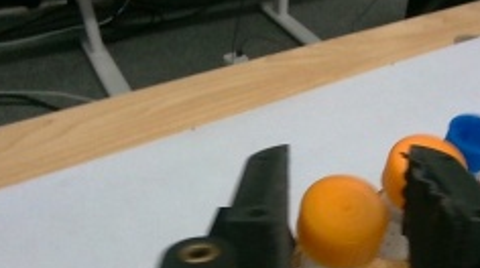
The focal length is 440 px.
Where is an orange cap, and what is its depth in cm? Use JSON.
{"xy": [344, 214], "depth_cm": 9.1}
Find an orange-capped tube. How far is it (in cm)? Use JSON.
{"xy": [397, 161], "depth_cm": 10.4}
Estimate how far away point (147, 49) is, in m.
1.595
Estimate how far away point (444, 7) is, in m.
1.518
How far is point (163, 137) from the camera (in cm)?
33.6
